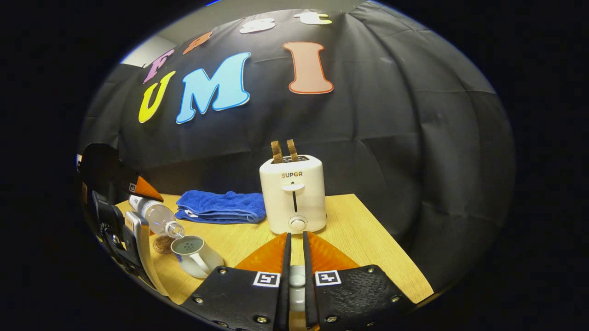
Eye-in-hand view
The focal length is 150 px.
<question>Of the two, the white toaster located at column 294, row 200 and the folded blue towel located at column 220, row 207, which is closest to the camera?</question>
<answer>the white toaster</answer>
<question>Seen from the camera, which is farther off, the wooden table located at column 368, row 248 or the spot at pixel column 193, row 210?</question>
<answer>the spot at pixel column 193, row 210</answer>
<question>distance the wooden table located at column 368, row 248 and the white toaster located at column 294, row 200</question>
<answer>171 millimeters</answer>
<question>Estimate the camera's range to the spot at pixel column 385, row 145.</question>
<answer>433 millimeters</answer>
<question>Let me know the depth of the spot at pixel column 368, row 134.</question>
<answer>441 millimeters</answer>
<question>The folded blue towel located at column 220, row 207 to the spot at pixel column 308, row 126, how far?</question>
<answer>395 millimeters</answer>
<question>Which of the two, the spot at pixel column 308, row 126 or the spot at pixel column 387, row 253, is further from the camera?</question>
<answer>the spot at pixel column 308, row 126</answer>
